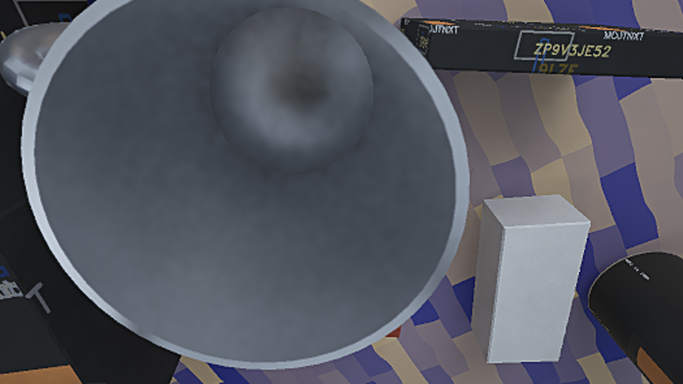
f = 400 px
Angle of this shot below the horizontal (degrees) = 65 deg
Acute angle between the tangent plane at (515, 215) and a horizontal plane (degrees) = 90 deg
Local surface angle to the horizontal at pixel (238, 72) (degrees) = 0 deg
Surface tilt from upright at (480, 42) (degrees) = 90 deg
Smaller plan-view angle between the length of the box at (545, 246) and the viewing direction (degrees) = 1 deg
